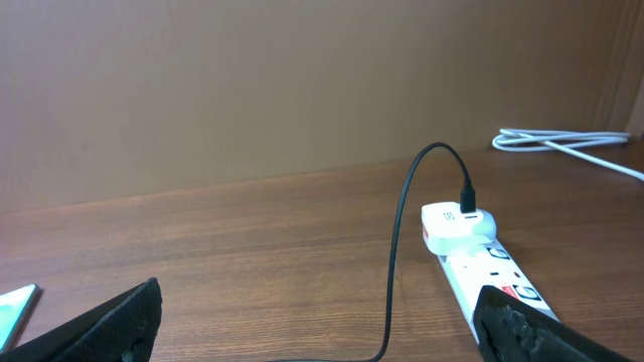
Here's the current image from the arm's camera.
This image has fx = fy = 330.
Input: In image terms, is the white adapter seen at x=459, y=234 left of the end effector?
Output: No.
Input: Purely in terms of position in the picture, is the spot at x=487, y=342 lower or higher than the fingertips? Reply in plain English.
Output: The spot at x=487, y=342 is lower in the picture.
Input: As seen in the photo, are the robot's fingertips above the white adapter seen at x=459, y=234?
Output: No.
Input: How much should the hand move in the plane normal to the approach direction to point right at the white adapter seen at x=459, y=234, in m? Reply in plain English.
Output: It's 0.138 m right and 0.112 m down in the gripper's frame.
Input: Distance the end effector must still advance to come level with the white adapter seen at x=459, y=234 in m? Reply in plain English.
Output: Approx. 0.200 m.
